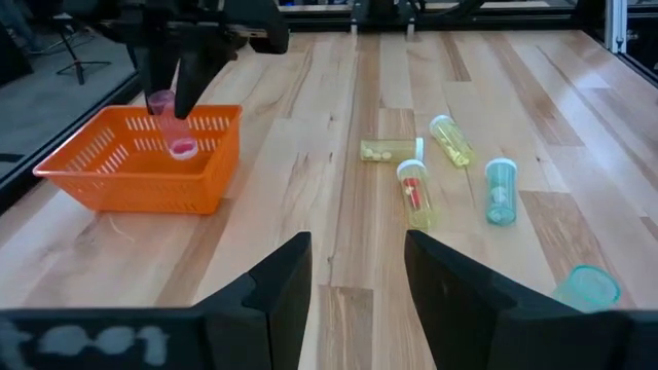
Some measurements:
**The spot at (357, 353) closer than the spot at (545, 191)? (yes/no)**
Yes

**The spot at (357, 353) from the spot at (561, 213), distance? Reply in plain English.**
Looks like 8.5 inches.

**Give me the depth of the spot at (447, 33). Reply in plain English.**
About 24.3 inches from the camera.

**What's the distance between the spot at (462, 191) and the spot at (259, 108)? Reply in plain English.**
That's roughly 11.0 inches.

**How far off is the spot at (561, 213) from whoever took this picture? Reply in plain English.**
It's 11.3 inches away.

**What depth would a depth sensor at the camera report for the spot at (259, 108)? Reply in plain English.**
About 17.5 inches from the camera.

